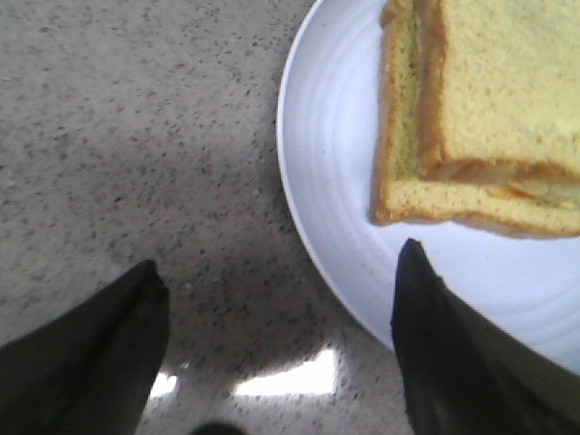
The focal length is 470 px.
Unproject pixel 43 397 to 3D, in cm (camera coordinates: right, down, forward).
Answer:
(-3.4, 2.5, 6.6)

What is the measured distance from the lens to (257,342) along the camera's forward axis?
0.220 meters

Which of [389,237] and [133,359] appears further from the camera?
[389,237]

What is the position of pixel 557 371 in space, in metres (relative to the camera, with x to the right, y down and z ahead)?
(0.041, 0.023, 0.074)

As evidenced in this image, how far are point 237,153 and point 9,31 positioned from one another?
126 millimetres

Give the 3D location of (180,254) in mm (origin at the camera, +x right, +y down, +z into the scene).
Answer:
(-51, 17, 221)

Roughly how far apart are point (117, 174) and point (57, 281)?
0.054 m

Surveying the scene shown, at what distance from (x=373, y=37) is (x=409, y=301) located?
17.6cm

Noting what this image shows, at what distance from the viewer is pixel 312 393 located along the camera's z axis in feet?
0.723

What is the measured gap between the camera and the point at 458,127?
0.177 m

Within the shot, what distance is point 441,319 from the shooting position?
93mm

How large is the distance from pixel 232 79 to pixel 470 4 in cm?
11.6

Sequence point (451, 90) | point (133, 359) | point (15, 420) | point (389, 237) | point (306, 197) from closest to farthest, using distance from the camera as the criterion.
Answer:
point (15, 420) → point (133, 359) → point (451, 90) → point (306, 197) → point (389, 237)

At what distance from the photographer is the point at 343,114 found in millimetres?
238

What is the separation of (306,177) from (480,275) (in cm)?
10.1

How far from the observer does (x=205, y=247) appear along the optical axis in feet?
0.733

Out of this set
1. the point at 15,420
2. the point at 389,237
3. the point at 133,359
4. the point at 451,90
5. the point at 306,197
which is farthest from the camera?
the point at 389,237

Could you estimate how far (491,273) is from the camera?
0.238 m

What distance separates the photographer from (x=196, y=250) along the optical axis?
0.731 feet

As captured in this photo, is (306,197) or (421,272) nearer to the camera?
(421,272)

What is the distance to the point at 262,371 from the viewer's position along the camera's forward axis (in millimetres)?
218

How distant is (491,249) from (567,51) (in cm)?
9.7
